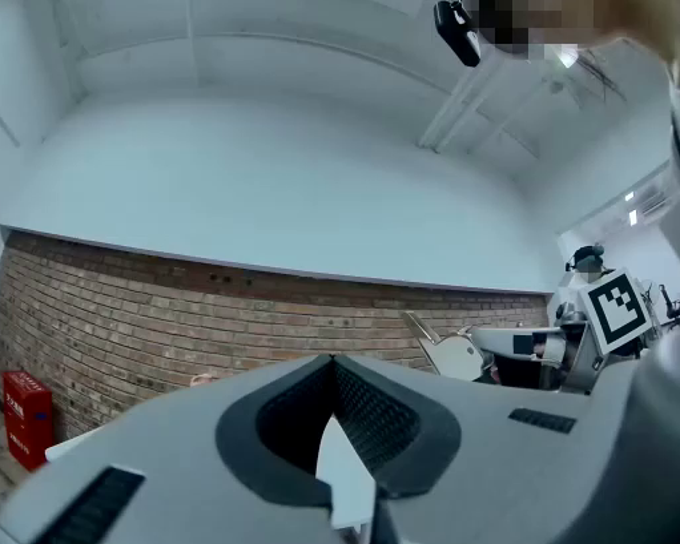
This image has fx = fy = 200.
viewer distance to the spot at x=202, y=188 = 96 cm
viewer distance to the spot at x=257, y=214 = 101 cm
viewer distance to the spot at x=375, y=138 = 153 cm
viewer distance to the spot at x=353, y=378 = 9 cm
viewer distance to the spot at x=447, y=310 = 135 cm
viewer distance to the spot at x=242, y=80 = 129 cm
